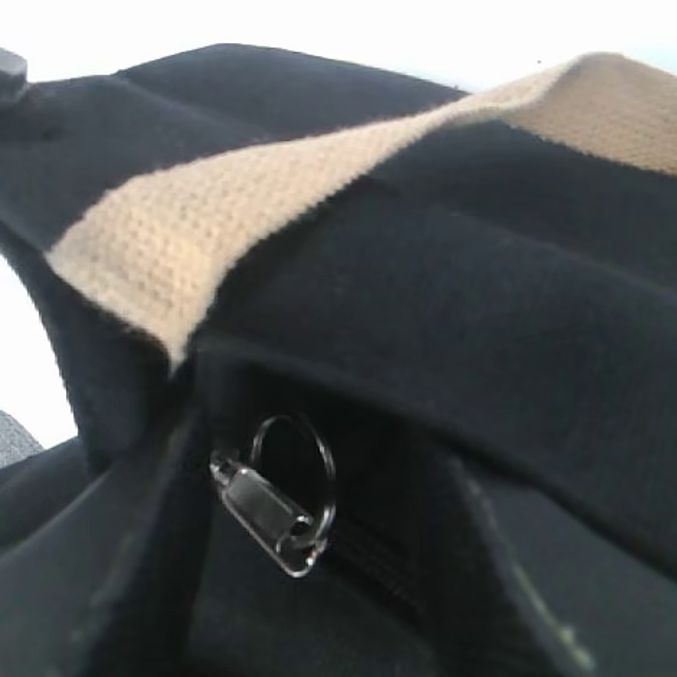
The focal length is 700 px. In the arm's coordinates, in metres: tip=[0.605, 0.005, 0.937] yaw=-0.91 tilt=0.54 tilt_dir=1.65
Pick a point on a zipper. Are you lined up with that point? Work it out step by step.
Zipper: pixel (285, 512)
Spot straight below the gripper: (308, 453)
Gap right in the image ~ 0.001 m
Gap up in the image ~ -0.005 m
Image right, in the arm's axes = (cos(yaw), sin(yaw)) = (cos(-0.91), sin(-0.91)) = (0.614, -0.790)
Image up, in the arm's axes = (-sin(yaw), cos(yaw)) = (0.790, 0.614)
Move = gap right * image right + gap up * image up = 0.001 * (0.614, -0.790) + (-0.005) * (0.790, 0.614) = (-0.003, -0.004) m
Goal = tip + move = (0.605, 0.005) + (-0.003, -0.004) = (0.602, 0.001) m
Length of the move = sqrt((-0.003)**2 + (-0.004)**2) = 0.005 m
Lined up (within 0.02 m)? 0.005 < 0.02, so yes
